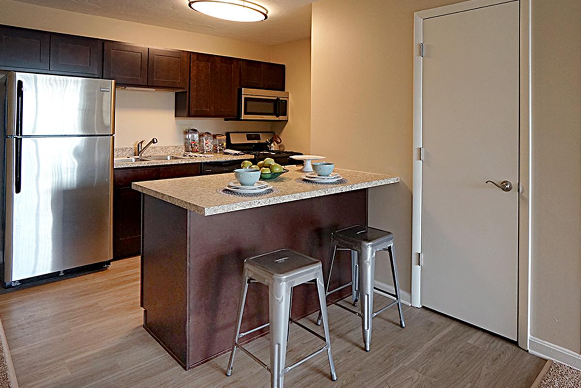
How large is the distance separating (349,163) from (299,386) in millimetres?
1872

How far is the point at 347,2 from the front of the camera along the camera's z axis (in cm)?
327

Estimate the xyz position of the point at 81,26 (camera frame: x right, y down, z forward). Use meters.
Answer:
(-2.04, -1.63, 3.95)

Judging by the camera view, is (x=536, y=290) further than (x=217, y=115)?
No

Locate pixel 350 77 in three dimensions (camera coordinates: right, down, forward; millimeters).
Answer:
(486, -943, 3293)

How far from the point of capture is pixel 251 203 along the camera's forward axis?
2039mm

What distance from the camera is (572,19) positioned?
208cm

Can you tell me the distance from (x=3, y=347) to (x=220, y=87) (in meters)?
3.26

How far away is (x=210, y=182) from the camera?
8.69ft

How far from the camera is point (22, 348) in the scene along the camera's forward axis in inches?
92.0

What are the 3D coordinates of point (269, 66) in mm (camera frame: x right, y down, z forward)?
(-267, -1618, 5137)

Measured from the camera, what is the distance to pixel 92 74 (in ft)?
12.3

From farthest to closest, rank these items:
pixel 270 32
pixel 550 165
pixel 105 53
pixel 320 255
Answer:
pixel 270 32 → pixel 105 53 → pixel 320 255 → pixel 550 165

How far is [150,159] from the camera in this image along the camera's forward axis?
4.33m

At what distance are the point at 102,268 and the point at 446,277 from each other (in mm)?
2912

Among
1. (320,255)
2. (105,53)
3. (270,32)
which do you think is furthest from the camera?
(270,32)

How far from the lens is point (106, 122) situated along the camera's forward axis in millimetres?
3490

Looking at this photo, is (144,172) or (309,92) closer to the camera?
(144,172)

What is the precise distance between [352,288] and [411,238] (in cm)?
57

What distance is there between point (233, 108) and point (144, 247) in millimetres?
2645

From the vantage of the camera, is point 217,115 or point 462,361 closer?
point 462,361

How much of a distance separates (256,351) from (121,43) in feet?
10.4

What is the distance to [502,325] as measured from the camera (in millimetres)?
2488
